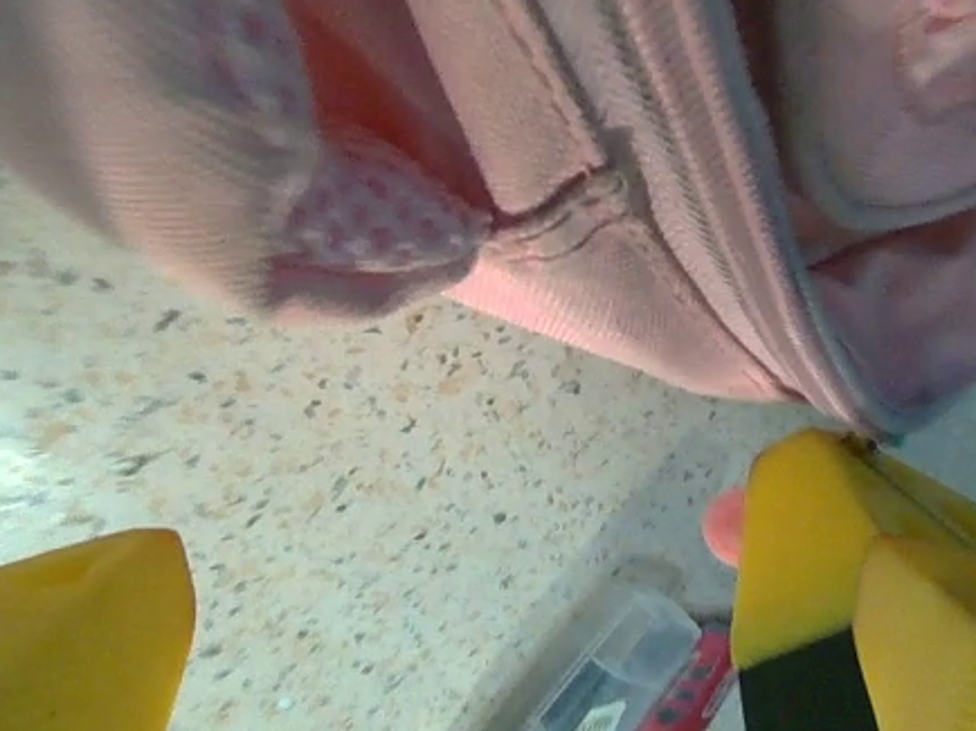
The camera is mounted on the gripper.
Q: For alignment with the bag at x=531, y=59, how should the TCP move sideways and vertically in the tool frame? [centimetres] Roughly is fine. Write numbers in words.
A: zero centimetres right, then five centimetres up
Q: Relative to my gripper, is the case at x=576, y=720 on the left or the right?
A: right
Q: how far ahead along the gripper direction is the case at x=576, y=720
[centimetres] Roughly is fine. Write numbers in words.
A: nine centimetres
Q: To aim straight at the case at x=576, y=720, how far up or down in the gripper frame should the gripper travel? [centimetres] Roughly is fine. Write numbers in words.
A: fifteen centimetres down
